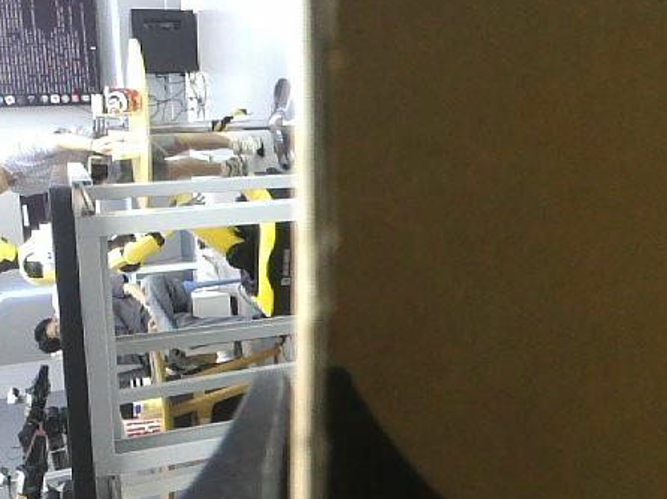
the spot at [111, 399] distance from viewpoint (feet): 5.9
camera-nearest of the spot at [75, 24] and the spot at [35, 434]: spot at [35, 434]
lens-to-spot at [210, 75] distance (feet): 16.1
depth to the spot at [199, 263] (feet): 15.8
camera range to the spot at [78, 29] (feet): 17.1
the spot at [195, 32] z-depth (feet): 16.7
